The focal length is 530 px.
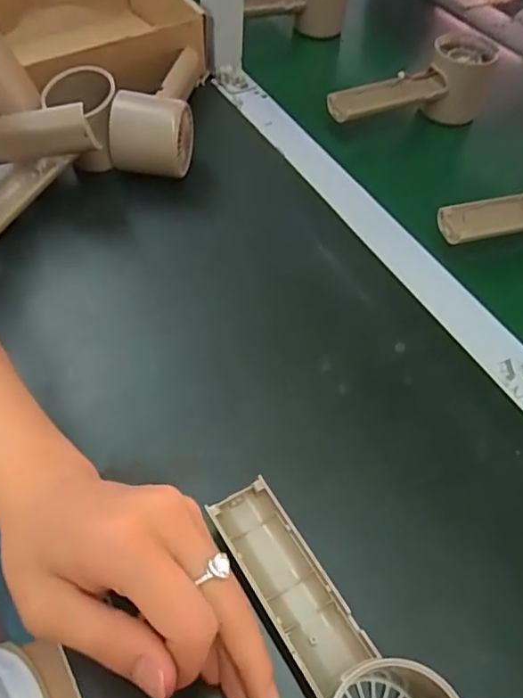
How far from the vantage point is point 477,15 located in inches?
27.26

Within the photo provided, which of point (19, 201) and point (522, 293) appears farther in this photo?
point (522, 293)

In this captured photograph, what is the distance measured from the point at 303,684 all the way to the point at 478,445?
181 millimetres

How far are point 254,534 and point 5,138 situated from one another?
34.1 centimetres

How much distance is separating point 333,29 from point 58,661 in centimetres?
71.0

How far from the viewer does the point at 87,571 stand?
173 millimetres

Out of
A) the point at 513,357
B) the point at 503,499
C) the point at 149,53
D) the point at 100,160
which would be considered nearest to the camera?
the point at 503,499

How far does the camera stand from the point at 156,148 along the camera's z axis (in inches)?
17.50

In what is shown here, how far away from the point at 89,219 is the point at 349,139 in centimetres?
26.7

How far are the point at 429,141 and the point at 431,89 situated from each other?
5.6 centimetres

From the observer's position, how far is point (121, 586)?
170 millimetres

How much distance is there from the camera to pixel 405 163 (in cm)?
56.9

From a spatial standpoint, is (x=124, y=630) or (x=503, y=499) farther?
(x=503, y=499)

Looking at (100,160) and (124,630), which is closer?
(124,630)

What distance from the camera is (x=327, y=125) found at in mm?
562

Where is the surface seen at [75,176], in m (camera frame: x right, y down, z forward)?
(-0.152, -0.136, 0.458)

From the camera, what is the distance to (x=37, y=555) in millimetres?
180

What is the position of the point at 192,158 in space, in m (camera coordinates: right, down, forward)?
(-0.058, -0.155, 0.471)

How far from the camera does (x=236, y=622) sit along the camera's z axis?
0.18 meters

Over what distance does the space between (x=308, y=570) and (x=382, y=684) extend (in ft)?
0.21

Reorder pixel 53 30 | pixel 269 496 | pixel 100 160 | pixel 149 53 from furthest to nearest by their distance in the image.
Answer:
pixel 53 30, pixel 149 53, pixel 100 160, pixel 269 496

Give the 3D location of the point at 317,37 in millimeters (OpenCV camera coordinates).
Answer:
(63, -345, 661)

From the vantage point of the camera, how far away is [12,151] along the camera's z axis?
420 mm
